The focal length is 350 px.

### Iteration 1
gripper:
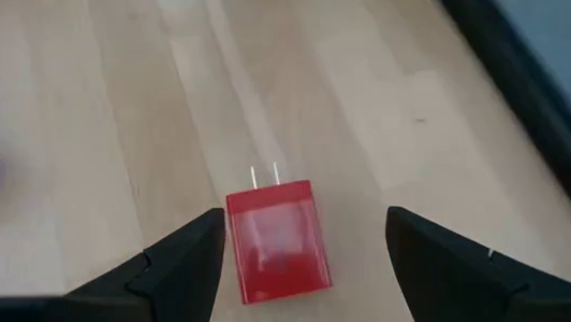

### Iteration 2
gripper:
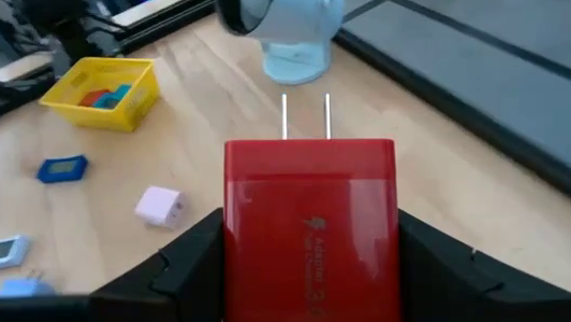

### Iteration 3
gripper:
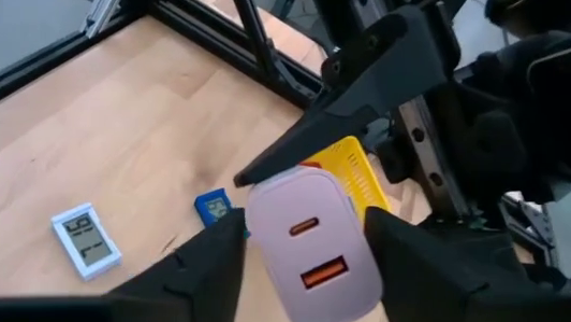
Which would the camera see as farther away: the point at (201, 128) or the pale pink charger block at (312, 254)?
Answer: That would be the point at (201, 128).
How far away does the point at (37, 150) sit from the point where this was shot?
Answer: It's 343 mm away.
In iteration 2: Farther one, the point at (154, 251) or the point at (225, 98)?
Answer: I think the point at (225, 98).
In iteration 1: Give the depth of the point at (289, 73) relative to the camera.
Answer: Roughly 240 mm.
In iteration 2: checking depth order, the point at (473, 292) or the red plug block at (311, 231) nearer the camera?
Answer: Should be the point at (473, 292).
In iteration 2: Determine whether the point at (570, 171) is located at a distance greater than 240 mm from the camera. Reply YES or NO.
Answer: YES
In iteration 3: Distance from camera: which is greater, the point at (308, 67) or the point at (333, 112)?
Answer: the point at (308, 67)
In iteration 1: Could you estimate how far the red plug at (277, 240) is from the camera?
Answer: About 176 mm.
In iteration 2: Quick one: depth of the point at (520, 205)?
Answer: 342 mm or so.
